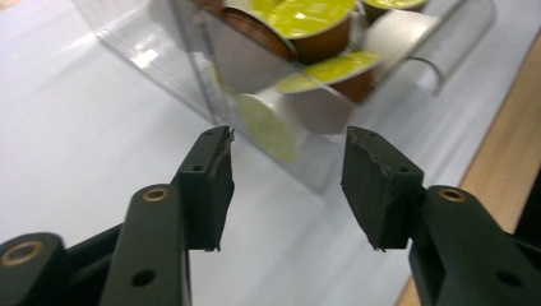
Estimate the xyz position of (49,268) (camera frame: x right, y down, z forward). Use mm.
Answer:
(-44, 23, 54)

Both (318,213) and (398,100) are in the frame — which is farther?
(398,100)

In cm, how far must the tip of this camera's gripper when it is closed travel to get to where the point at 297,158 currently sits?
6.2

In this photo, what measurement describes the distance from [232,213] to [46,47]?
0.28 metres

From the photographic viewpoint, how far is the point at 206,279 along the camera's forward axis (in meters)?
0.17

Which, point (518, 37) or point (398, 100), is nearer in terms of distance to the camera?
point (398, 100)

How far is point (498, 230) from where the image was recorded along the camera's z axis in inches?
2.36

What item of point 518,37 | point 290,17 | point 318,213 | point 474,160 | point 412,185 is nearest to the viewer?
point 412,185

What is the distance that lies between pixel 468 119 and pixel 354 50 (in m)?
0.12

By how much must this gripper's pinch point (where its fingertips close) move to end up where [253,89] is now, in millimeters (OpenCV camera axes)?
(-20, -39, 50)

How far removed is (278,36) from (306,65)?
0.080ft

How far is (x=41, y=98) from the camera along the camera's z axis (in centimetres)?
25.2

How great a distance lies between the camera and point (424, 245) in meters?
0.07

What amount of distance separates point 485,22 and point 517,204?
0.435 feet

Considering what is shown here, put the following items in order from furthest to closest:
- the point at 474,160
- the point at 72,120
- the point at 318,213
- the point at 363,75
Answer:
the point at 72,120, the point at 474,160, the point at 318,213, the point at 363,75

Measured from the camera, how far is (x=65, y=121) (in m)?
0.23

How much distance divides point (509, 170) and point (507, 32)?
147 mm

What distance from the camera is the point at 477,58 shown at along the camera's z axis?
0.25 metres

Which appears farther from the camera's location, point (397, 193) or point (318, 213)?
point (318, 213)

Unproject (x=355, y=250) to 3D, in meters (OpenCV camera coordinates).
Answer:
(0.052, 0.060, 0.170)

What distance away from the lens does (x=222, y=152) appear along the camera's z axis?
93 millimetres

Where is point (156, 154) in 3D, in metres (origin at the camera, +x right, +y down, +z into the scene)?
(-0.088, 0.001, 0.213)

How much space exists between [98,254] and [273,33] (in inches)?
5.19

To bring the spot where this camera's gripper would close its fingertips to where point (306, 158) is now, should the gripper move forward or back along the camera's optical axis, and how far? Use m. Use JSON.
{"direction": "forward", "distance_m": 0.060}

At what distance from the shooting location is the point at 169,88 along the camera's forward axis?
0.25 meters

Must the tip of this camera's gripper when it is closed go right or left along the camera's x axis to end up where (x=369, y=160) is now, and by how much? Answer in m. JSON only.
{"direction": "right", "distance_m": 0.021}

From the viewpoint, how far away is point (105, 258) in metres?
0.07
